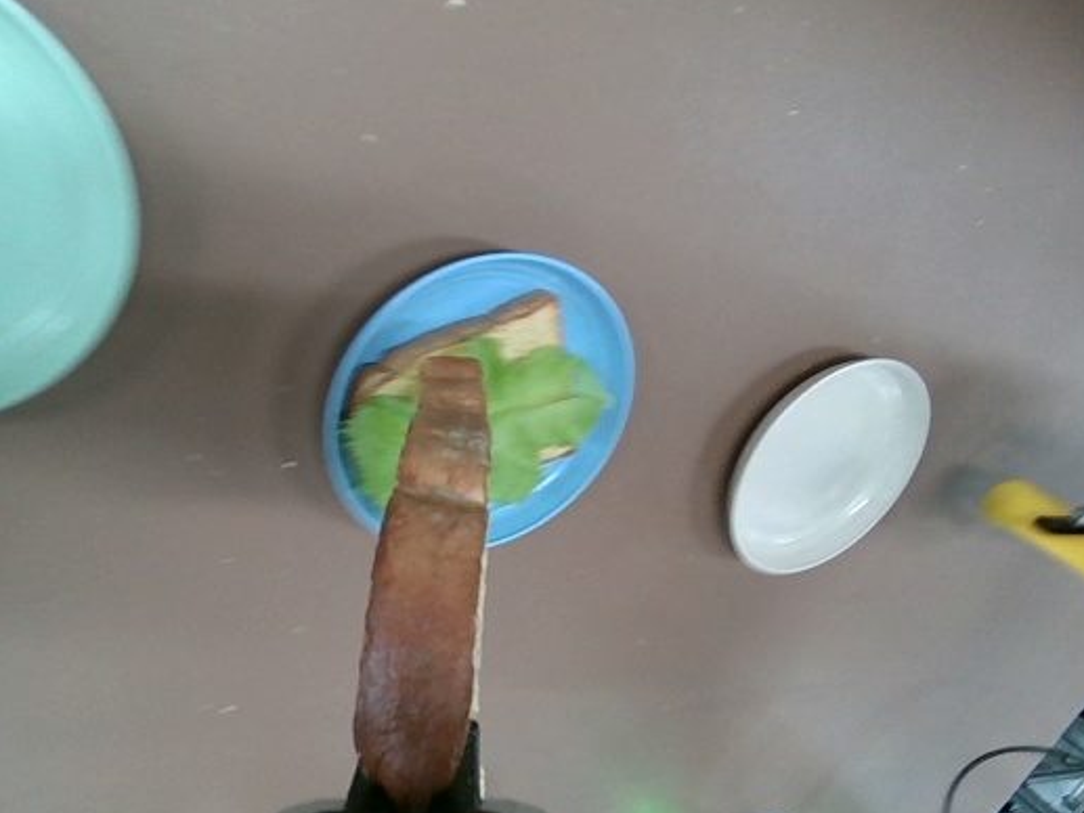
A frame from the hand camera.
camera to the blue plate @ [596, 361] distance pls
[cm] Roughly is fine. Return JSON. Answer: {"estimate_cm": 52}
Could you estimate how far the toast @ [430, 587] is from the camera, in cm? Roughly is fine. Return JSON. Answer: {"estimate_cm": 13}
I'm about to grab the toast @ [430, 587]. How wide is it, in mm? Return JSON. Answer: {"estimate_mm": 18}
